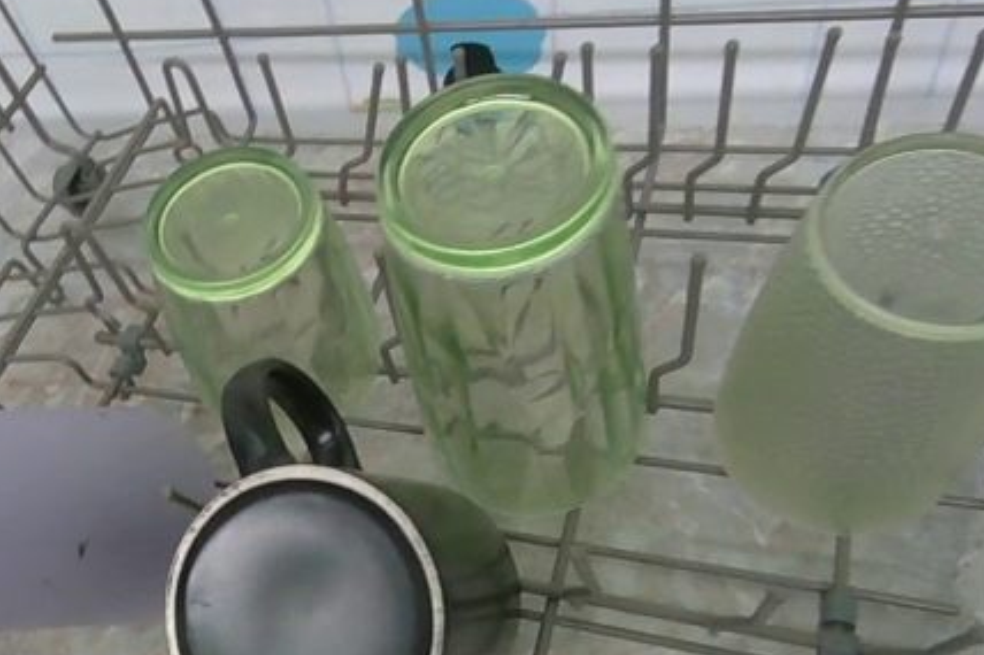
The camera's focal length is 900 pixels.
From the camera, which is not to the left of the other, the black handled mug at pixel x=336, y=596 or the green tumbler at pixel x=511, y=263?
the green tumbler

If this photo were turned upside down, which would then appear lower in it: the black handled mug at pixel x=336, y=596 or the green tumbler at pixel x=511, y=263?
the green tumbler

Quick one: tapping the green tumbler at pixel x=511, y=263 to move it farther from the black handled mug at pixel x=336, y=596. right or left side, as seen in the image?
left

